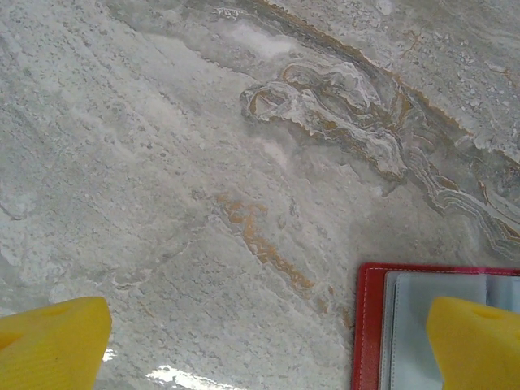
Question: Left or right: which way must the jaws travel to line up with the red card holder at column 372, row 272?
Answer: Right

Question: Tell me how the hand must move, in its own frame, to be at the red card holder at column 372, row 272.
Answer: 58 millimeters right; 43 millimeters down; 72 millimeters forward

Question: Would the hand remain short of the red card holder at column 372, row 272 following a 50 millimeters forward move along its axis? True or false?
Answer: True

